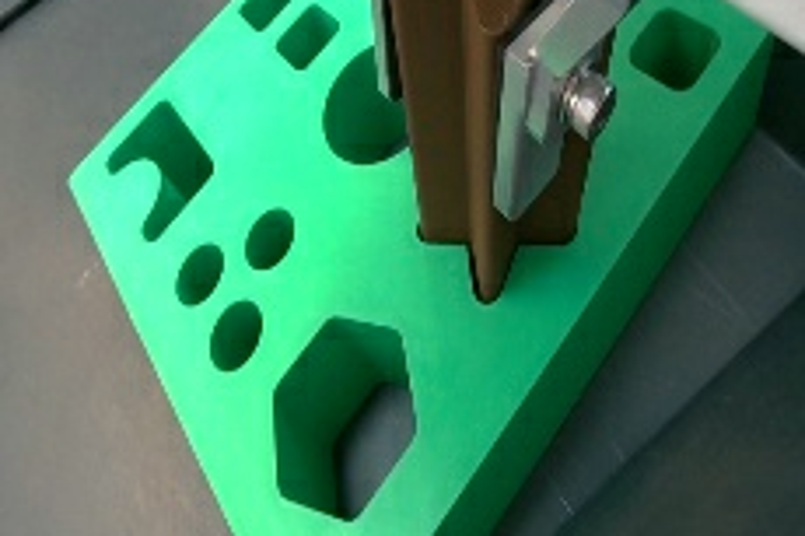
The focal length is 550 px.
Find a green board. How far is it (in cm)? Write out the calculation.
Pixel: (253, 215)
Edges: (145, 97), (582, 382)
Apparent span = √((582 - 145)² + (382 - 97)²) = 522 px
True span ≈ 22.2 cm
Distance from the camera = focal length · true span / apparent span = 550 · 22.2 / 522 = 23.4 cm
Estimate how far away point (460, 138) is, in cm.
15.2
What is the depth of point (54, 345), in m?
0.298
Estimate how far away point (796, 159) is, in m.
0.226
